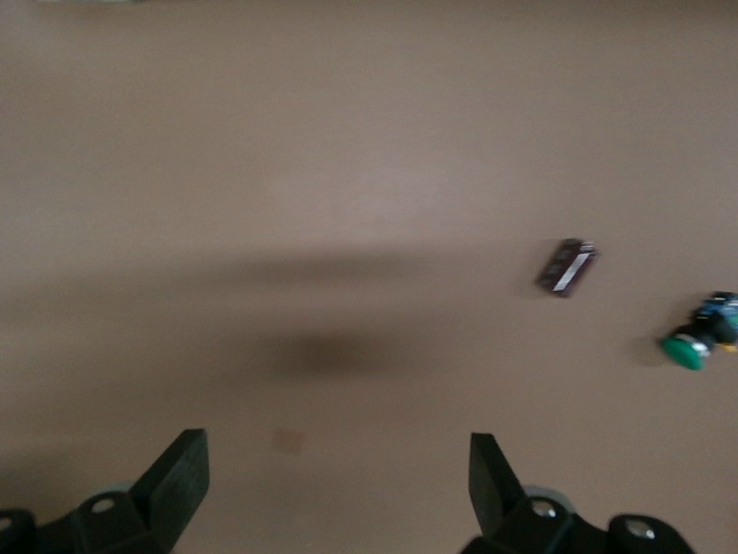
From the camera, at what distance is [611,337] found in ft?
1.443

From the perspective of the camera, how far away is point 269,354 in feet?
1.428

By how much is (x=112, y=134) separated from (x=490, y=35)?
1.174ft

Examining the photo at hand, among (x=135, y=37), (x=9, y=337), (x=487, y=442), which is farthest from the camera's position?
(x=9, y=337)

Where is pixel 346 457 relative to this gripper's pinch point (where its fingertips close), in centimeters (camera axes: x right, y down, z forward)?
(-1.5, 12.1, 28.6)

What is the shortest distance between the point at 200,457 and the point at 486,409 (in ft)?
1.162

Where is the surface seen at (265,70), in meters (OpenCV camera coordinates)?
(-0.096, -0.188, 0.402)

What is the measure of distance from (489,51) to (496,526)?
40.4 centimetres

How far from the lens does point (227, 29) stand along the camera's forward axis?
0.398m

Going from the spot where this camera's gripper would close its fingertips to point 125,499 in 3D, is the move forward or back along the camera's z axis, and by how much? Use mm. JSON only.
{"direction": "back", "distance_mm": 56}

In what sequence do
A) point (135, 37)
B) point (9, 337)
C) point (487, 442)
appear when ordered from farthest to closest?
1. point (9, 337)
2. point (135, 37)
3. point (487, 442)

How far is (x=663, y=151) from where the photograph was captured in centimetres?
41.8

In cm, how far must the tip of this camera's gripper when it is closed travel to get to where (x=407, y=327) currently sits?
27.5

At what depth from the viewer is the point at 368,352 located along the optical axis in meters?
0.437

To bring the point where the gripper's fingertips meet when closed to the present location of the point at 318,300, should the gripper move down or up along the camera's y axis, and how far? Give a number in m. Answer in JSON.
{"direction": "up", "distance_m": 0.039}

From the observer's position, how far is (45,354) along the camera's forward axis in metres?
0.431

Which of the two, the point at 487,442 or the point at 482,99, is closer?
the point at 487,442

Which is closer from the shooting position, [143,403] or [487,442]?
[487,442]

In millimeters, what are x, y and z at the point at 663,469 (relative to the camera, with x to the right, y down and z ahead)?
(303, 198, 459)

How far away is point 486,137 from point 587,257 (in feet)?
0.473

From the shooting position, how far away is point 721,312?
41.4cm

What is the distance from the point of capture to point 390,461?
452mm

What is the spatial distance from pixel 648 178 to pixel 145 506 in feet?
1.545

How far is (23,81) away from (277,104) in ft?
0.752

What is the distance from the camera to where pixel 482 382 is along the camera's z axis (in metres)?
0.443

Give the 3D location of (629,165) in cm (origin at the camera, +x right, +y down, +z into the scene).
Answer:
(24.3, -10.7, 41.9)

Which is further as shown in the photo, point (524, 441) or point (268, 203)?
point (524, 441)
